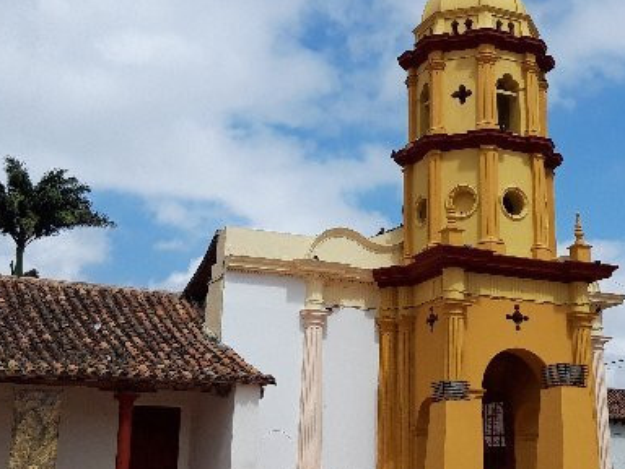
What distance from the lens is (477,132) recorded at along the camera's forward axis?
2142 centimetres

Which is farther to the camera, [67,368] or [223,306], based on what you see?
[223,306]

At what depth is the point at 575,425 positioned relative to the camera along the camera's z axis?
1108cm

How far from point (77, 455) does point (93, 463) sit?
315 mm

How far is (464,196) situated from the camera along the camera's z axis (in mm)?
21534

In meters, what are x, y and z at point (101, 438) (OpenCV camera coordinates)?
(-3.64, 3.55, 19.79)

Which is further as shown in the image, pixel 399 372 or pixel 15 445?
pixel 399 372

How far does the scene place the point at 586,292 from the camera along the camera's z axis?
21206 mm

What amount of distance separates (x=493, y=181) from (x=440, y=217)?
1.27 m

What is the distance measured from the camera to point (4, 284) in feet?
67.7

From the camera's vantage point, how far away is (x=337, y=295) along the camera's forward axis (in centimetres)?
2153

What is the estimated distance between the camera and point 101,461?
19710 millimetres

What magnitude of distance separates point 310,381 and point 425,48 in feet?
23.6

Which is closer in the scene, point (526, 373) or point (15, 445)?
point (15, 445)

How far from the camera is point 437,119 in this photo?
21.9 m

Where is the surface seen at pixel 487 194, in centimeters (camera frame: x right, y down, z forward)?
(340, -77, 2113)

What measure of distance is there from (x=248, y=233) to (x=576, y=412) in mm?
10950

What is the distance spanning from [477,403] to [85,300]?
9.44m

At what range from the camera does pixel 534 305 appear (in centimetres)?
2085

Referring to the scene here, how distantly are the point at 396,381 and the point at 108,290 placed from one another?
577 centimetres

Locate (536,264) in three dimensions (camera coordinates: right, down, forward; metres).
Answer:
(4.29, 0.58, 20.85)
